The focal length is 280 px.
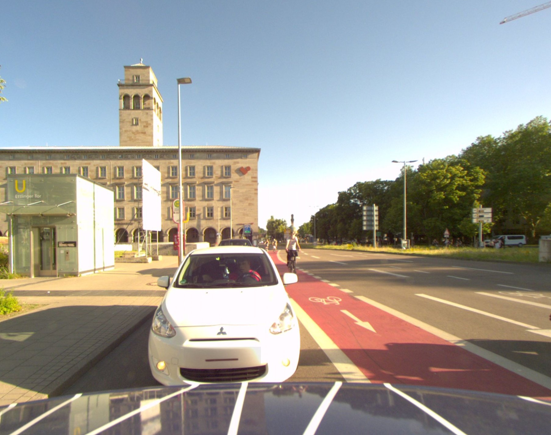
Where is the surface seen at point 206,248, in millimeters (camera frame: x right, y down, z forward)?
(-8800, 3878, 33495)

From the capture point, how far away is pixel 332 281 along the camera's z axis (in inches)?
419

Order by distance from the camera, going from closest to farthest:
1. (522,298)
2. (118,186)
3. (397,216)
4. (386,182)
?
(522,298) < (118,186) < (397,216) < (386,182)

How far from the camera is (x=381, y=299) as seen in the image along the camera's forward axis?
24.8ft

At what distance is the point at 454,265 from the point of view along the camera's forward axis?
604 inches

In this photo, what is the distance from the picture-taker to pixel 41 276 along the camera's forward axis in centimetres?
1049

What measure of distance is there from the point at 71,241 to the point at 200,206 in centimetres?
4524

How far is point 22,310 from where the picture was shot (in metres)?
5.65

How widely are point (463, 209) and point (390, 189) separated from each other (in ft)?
53.3

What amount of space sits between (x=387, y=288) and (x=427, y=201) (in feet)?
181

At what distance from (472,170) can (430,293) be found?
5971 centimetres

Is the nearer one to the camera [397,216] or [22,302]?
[22,302]

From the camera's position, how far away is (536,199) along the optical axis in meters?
56.3

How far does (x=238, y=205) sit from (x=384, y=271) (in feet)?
146

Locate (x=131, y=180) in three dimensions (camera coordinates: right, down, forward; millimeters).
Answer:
(-29155, -7447, 53492)

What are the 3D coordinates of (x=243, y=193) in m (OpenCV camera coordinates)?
(-6.78, -4.68, 56.31)

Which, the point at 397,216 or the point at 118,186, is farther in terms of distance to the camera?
the point at 397,216

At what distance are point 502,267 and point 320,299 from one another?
37.8ft

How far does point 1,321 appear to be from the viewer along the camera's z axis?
4800mm

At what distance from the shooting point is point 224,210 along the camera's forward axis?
5549 cm

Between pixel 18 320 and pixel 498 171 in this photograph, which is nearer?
pixel 18 320

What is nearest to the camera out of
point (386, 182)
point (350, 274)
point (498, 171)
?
point (350, 274)

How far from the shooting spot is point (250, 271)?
184 inches
